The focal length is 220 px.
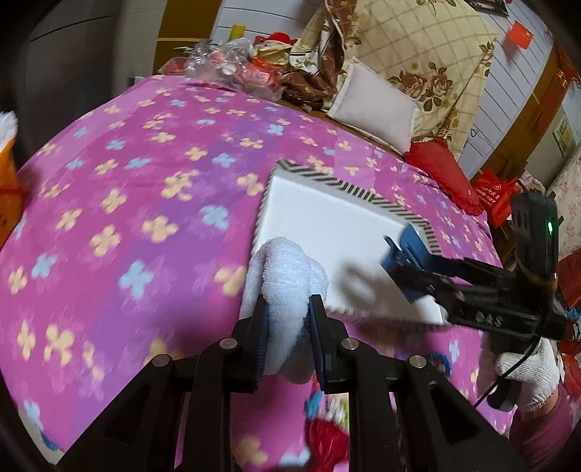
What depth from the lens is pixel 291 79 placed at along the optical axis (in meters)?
0.704

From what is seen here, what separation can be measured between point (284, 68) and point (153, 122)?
64.2cm

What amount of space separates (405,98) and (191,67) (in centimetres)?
94.1

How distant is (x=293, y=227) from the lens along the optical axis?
1.000 feet

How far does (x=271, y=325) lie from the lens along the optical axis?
10.1cm

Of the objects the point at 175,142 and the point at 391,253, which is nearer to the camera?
the point at 391,253

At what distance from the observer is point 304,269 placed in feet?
0.400

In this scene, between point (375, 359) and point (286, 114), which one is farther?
point (286, 114)

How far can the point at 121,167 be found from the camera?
0.861ft

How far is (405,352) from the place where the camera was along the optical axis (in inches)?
9.66

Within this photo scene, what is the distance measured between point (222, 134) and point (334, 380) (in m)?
0.454

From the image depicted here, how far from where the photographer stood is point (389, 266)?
18.7 cm

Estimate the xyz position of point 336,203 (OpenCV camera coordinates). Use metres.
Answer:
(0.077, -0.070, 0.372)

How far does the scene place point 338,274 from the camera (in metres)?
0.285

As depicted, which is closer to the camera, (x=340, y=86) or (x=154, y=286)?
(x=154, y=286)

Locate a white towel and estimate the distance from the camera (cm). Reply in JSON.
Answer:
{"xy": [287, 280], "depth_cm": 11.3}

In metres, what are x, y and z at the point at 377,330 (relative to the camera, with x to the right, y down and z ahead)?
(0.109, 0.109, 0.254)

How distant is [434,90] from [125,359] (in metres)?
1.342
